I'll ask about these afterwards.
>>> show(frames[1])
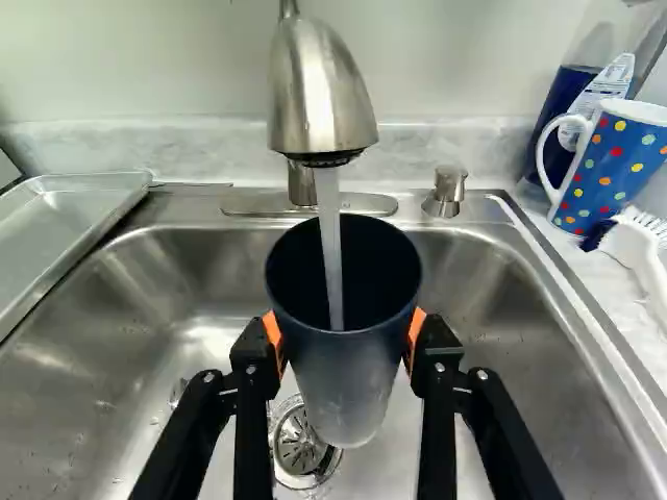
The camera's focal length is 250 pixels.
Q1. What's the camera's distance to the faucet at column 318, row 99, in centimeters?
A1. 10.1 centimetres

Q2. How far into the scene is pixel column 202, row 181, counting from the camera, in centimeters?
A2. 42.9 centimetres

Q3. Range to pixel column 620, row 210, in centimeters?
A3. 28.1 centimetres

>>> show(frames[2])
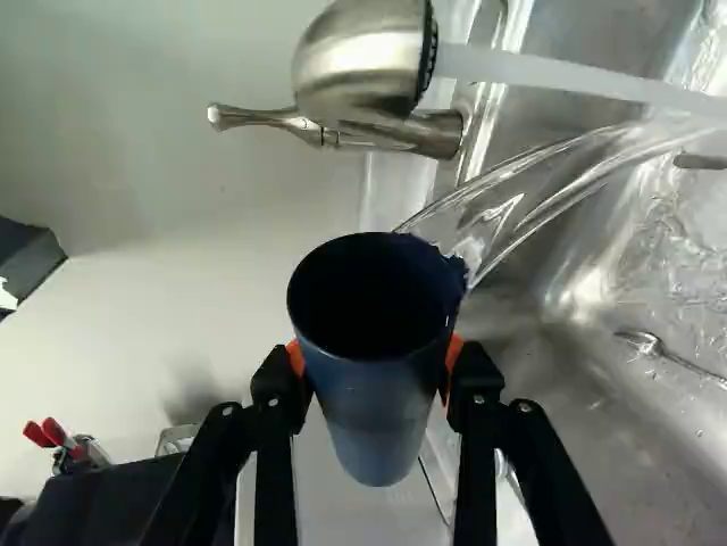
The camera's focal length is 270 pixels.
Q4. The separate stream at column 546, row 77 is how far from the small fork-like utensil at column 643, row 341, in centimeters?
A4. 38.6 centimetres

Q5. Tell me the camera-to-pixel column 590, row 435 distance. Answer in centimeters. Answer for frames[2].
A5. 31.0 centimetres

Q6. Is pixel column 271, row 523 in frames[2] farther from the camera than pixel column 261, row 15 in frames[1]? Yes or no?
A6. no

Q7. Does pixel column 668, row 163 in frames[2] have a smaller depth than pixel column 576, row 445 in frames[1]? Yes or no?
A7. no

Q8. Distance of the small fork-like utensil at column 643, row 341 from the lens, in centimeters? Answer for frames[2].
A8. 34.1 centimetres

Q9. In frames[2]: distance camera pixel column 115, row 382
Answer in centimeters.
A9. 52.6 centimetres

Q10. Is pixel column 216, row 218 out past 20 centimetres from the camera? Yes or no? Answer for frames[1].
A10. yes

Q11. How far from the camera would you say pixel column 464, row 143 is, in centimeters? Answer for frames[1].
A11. 38.3 centimetres

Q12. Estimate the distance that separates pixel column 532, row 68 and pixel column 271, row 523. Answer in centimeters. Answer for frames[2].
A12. 19.6 centimetres

